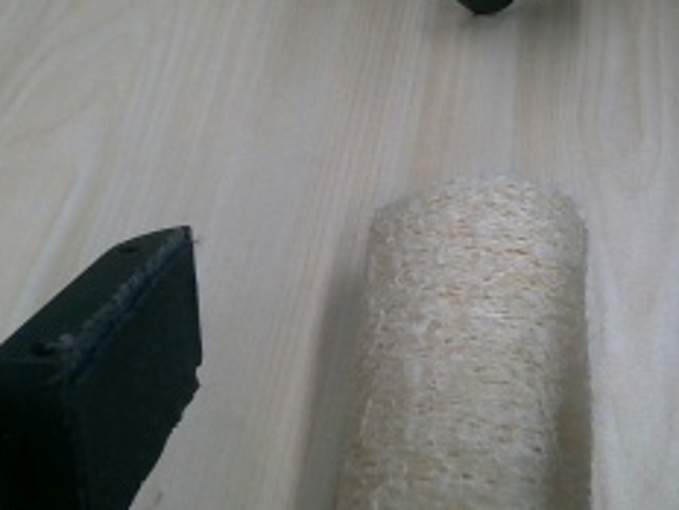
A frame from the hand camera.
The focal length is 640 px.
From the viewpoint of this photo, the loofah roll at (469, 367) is 11.0 centimeters away.
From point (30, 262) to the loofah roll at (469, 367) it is 12.6 centimeters.
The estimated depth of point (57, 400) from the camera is 6.6 centimeters.
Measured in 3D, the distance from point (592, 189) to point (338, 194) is 7.4 centimeters.
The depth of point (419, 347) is 11.5 centimeters.
